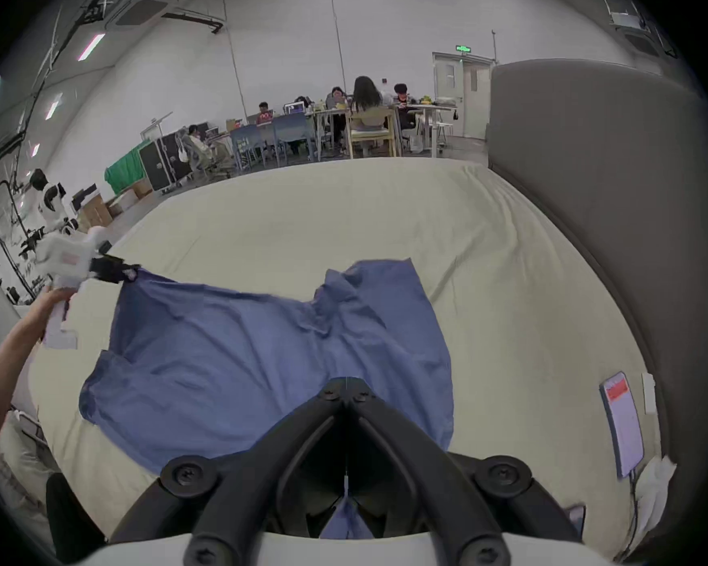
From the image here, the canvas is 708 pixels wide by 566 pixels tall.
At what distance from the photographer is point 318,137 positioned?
2829mm

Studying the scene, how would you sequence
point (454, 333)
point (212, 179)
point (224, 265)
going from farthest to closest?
point (212, 179)
point (224, 265)
point (454, 333)

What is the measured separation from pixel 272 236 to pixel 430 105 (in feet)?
9.422

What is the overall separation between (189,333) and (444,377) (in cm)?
40.1

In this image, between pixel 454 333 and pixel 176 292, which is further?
pixel 176 292

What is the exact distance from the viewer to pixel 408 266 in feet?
1.244

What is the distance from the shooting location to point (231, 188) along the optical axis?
0.971 metres

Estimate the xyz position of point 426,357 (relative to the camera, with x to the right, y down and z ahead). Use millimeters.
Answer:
(89, 91, 263)

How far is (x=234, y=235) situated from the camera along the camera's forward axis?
0.573 metres

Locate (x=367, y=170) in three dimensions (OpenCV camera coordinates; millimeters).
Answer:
(59, -459, 868)

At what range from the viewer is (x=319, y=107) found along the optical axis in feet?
10.265

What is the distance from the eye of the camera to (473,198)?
613 mm

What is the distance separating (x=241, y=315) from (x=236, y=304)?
1.29 inches

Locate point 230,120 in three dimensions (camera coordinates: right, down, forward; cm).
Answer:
(-221.9, -300.5, 311.7)

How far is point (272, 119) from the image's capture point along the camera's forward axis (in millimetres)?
2346

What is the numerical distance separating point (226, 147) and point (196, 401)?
459.1 cm

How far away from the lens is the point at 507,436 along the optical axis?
190mm

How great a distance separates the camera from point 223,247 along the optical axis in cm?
53.7

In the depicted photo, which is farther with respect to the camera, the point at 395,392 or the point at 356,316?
the point at 356,316

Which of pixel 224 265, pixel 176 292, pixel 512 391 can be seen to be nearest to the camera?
pixel 512 391

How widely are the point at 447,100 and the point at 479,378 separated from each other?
3.134 metres

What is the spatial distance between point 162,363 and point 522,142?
3.881ft

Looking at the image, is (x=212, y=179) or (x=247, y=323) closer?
(x=247, y=323)
